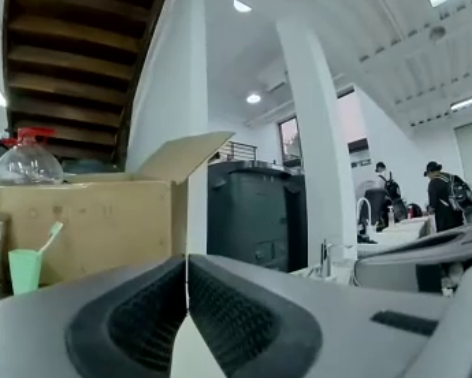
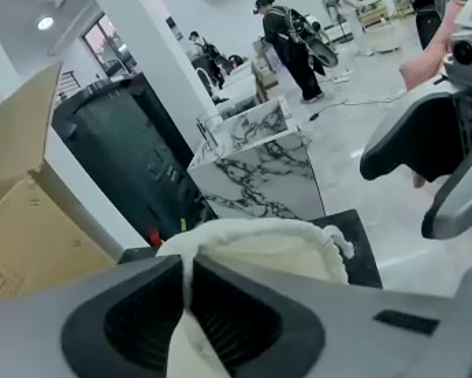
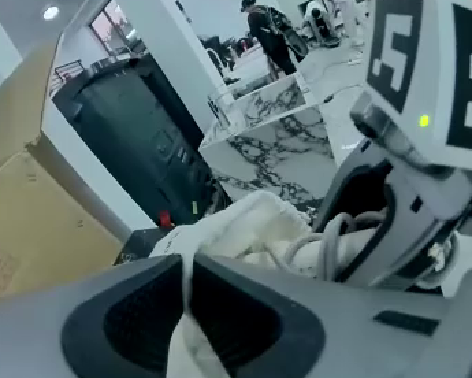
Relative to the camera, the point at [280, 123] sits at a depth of 0.672 m.
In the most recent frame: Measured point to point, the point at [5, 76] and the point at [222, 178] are 0.865 m apart.
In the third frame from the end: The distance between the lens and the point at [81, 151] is 2.010 m.
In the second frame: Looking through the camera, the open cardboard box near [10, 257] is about 0.203 m away.
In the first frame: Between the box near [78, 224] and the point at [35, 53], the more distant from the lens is the point at [35, 53].
